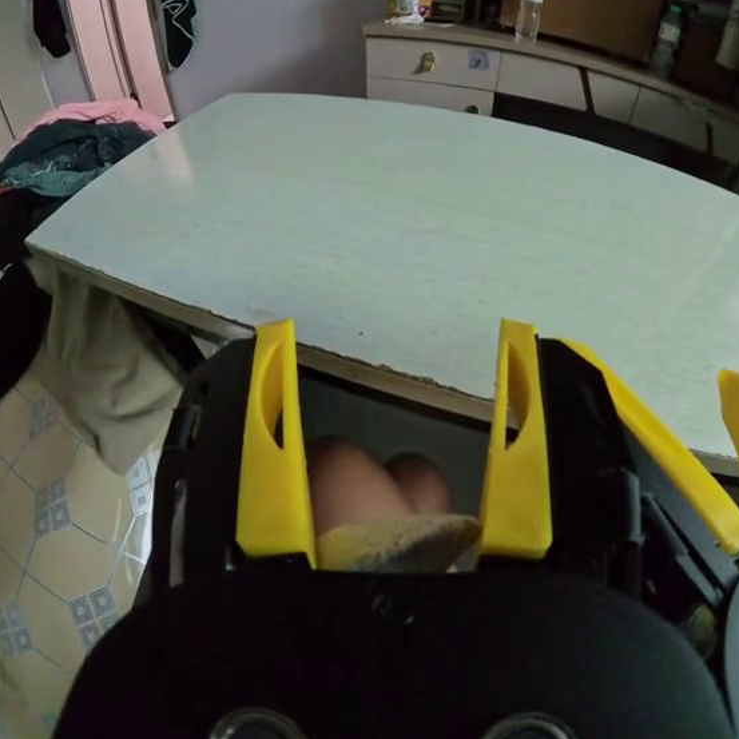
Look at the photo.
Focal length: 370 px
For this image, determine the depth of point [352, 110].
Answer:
48.3 centimetres.
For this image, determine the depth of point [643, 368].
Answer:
22.3 centimetres.
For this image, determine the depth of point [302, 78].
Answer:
165.1 centimetres.
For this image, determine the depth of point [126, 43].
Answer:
183.1 centimetres.
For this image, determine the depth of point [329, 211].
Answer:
33.2 centimetres.
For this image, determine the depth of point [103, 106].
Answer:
74.5 centimetres.
